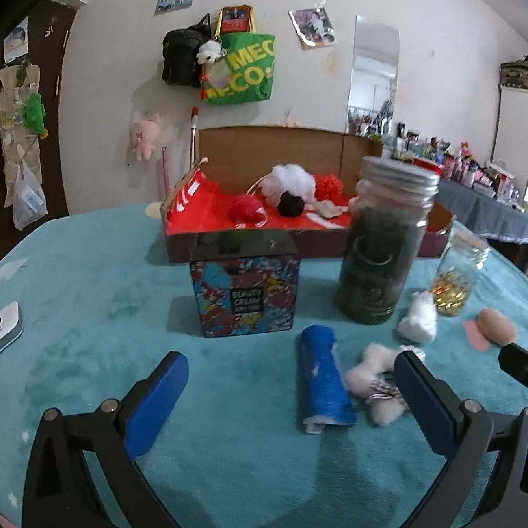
From the camera's point of view, is the fluffy white toy at (365, 380) or the blue cloth at (105, 305) farther away?
Answer:
The blue cloth.
For the patterned box and the blue soft roll, which is farther from the camera?
Answer:
The patterned box.
Is the breadth of the patterned box smaller than 50 millimetres?
Answer:
No.
Find the real distance, not the image one, between the blue cloth at (105, 305) and the patterned box at (245, 272).
Answer:
Approx. 154 millimetres.
